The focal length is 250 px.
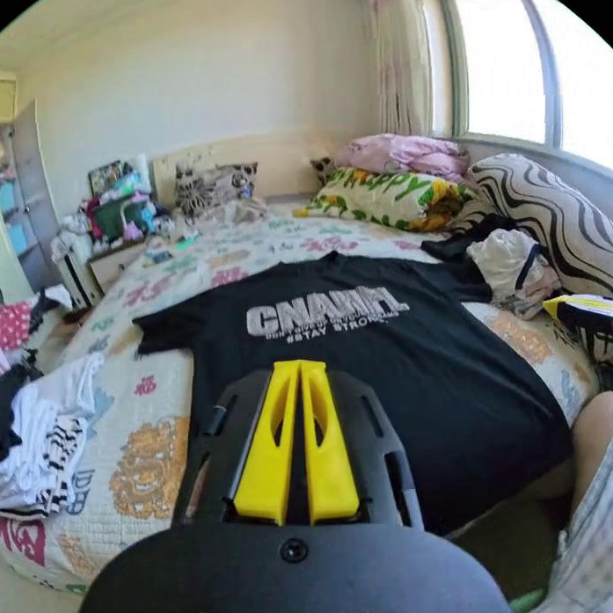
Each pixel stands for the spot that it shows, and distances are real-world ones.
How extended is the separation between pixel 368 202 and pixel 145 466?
172.6 cm

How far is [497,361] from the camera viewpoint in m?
0.431

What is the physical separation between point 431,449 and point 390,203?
143.4cm

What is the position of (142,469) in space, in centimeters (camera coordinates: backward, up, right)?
(-30.5, -26.6, -28.7)

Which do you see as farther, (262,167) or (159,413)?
(262,167)

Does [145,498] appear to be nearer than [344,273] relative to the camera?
Yes

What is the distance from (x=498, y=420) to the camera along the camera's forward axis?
329mm

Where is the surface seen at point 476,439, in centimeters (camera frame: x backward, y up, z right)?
(-31.1, -20.4, 28.6)

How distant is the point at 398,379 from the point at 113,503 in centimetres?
56.1

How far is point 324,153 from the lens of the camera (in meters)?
2.424

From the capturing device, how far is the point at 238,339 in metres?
0.580

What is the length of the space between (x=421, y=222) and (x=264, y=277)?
1.016 metres

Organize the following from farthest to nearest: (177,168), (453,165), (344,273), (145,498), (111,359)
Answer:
1. (177,168)
2. (453,165)
3. (344,273)
4. (111,359)
5. (145,498)

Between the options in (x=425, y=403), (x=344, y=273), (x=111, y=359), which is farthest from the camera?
(x=344, y=273)

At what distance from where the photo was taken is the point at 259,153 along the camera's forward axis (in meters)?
2.305

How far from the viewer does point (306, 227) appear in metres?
1.474

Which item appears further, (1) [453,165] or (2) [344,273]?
(1) [453,165]

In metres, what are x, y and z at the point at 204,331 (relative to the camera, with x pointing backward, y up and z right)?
(-0.614, -0.058, -0.267)

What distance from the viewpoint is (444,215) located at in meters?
1.413

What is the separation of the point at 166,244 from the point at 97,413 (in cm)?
152.9

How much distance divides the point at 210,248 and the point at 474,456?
4.740 feet

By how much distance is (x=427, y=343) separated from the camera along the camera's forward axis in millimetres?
502

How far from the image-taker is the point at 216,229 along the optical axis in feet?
5.735
